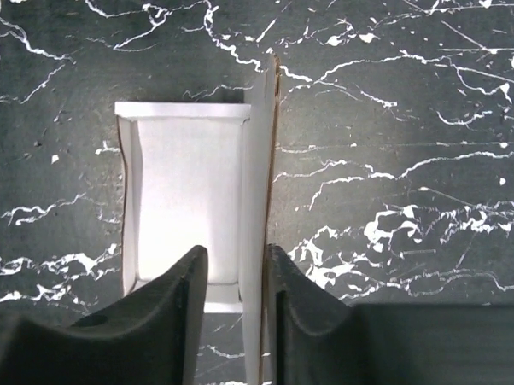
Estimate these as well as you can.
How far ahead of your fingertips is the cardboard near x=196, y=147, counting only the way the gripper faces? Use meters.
0.106 m
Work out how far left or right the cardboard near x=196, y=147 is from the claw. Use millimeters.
left 29 mm
